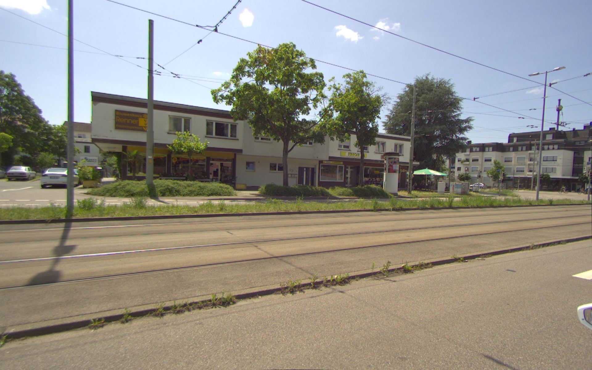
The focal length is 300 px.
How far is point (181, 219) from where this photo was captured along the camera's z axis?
944 centimetres

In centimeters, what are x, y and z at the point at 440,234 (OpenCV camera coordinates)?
(406, 130, 866)

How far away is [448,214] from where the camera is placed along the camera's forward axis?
13.8 m

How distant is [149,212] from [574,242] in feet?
41.3

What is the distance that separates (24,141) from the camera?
40.8 m

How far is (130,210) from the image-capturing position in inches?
375

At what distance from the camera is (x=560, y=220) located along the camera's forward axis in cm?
1294

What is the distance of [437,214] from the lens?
13.5 meters

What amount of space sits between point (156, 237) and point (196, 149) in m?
18.2

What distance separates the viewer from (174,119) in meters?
26.3

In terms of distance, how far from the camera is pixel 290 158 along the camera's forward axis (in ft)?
112

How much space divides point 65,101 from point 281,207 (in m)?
7.74

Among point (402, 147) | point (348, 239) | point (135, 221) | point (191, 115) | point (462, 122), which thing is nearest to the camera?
point (348, 239)

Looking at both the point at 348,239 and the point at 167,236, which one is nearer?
the point at 167,236

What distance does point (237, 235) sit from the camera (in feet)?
24.2

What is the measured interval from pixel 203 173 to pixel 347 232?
75.4 ft

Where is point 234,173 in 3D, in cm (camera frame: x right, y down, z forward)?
(-650, -138, 3082)

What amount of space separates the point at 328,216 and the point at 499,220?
6965mm

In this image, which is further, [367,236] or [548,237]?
[548,237]

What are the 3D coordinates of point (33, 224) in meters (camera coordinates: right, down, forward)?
(-6.72, 0.91, 7.70)

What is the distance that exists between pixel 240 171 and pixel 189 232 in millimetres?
23892

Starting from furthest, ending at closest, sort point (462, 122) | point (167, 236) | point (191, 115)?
point (462, 122), point (191, 115), point (167, 236)

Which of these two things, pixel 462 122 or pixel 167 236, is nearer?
pixel 167 236
